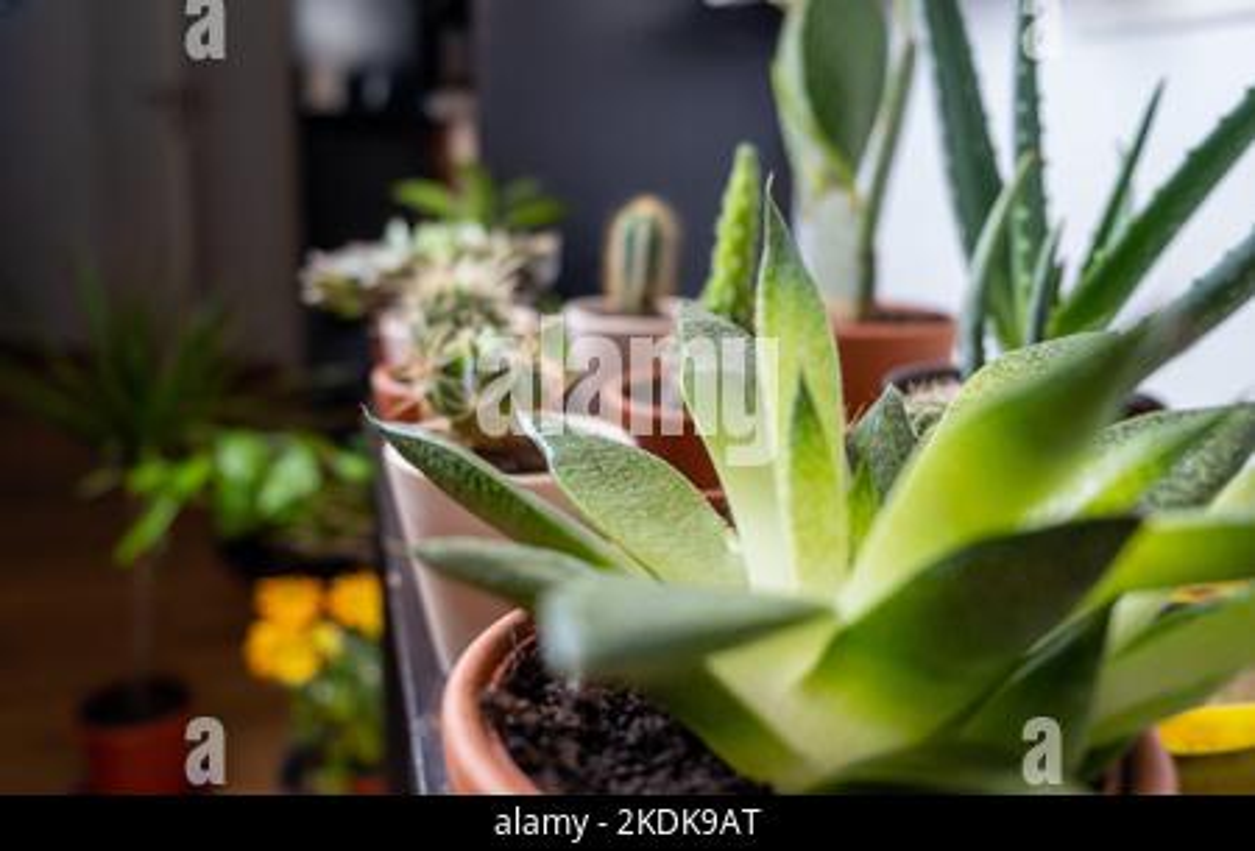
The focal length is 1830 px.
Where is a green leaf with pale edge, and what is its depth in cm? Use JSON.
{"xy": [960, 629], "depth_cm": 28.2}
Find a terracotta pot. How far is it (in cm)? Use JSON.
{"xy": [508, 779], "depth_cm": 30.2}
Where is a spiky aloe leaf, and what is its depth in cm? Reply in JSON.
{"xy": [994, 458], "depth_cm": 27.5}
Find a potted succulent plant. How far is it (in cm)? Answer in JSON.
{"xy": [723, 299], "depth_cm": 55.6}
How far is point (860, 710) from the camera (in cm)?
30.0
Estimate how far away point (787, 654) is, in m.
0.300
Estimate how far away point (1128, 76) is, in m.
0.630
